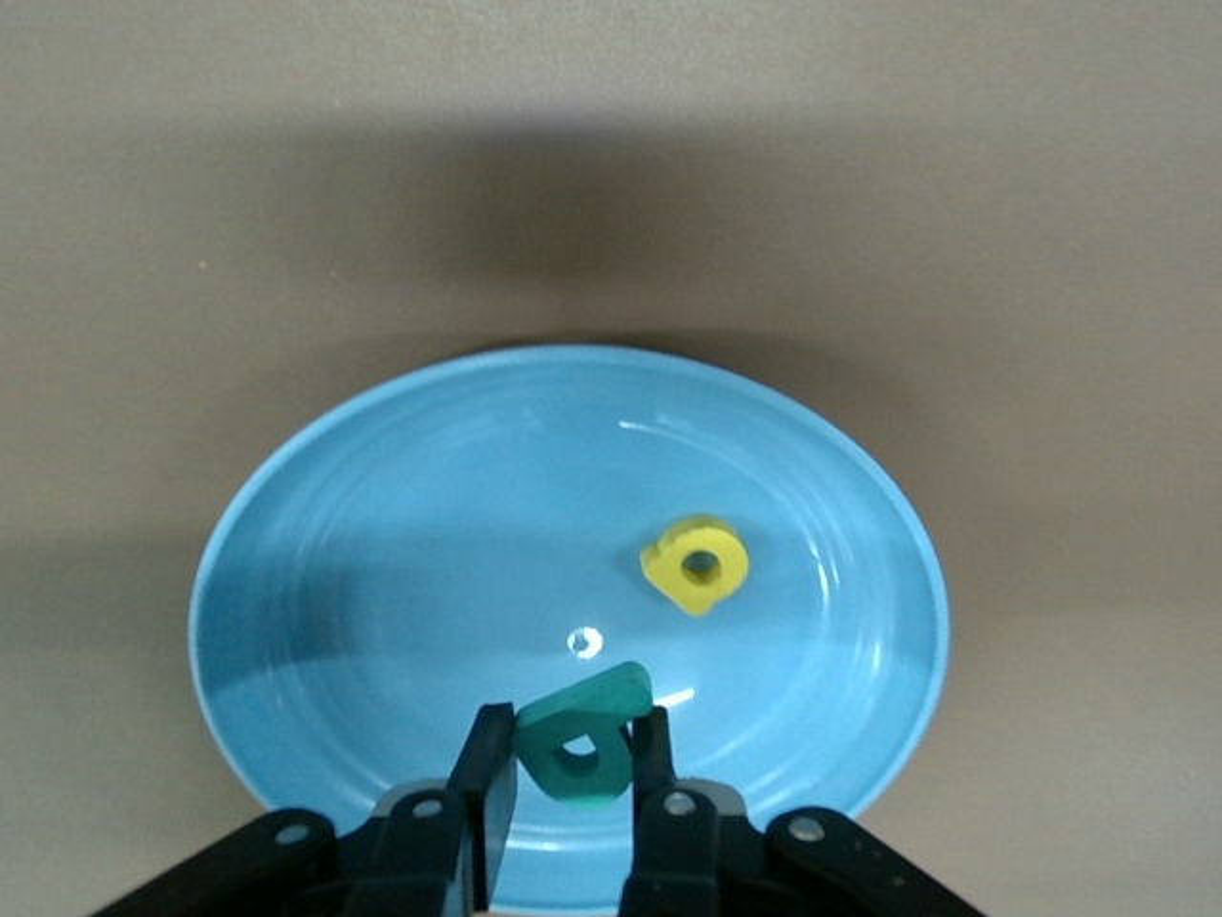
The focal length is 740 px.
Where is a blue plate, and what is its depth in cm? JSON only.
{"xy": [426, 562], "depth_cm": 20.0}
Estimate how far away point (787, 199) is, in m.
0.165
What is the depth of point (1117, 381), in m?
0.190
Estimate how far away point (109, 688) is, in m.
0.221
